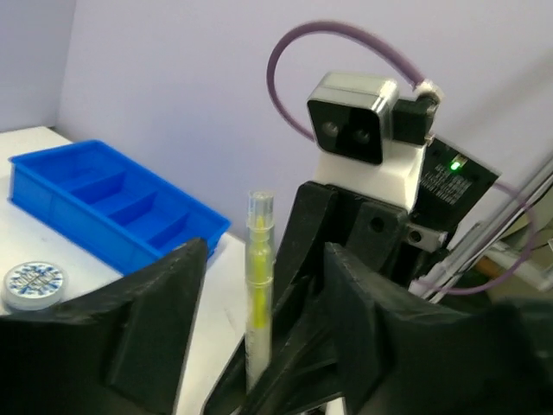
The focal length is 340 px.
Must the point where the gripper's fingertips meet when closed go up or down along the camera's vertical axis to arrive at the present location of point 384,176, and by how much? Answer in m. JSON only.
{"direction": "up", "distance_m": 0.035}

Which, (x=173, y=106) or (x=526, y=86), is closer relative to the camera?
(x=526, y=86)

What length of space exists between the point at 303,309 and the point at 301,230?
41 millimetres

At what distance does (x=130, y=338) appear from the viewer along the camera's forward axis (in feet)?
0.252

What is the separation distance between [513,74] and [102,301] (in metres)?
0.734

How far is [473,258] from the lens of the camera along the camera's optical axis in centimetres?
70.8

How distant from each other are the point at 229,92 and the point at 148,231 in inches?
13.26

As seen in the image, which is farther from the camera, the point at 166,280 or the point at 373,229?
the point at 373,229

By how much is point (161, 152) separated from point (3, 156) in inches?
12.11

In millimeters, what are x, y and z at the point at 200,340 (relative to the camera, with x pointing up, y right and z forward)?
(-204, -119, 532)

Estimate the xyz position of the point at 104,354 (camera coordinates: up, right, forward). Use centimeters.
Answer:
(-2.8, -3.4, 6.6)

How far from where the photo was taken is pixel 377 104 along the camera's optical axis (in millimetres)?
156

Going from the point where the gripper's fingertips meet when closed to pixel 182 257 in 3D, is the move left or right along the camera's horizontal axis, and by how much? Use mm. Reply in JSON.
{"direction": "left", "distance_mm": 27}

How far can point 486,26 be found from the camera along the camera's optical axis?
57.2 centimetres

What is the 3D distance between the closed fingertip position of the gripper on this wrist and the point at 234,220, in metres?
0.704

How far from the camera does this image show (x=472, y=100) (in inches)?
24.48

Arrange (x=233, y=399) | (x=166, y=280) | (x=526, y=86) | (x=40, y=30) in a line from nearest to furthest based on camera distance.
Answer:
(x=166, y=280)
(x=233, y=399)
(x=526, y=86)
(x=40, y=30)

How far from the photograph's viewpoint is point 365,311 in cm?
8.1

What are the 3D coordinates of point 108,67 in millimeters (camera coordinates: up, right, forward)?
(327, -383, 765)

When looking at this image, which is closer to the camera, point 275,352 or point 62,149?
point 275,352

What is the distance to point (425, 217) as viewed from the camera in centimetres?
22.9

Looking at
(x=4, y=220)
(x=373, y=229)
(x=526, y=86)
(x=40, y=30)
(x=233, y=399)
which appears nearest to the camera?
(x=233, y=399)

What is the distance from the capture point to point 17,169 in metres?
0.543

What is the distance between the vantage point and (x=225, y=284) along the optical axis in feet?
2.165

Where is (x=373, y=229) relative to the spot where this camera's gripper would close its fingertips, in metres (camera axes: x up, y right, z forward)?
(0.008, 0.052, 0.011)

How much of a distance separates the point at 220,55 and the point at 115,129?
0.328 m

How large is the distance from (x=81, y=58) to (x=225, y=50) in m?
0.353
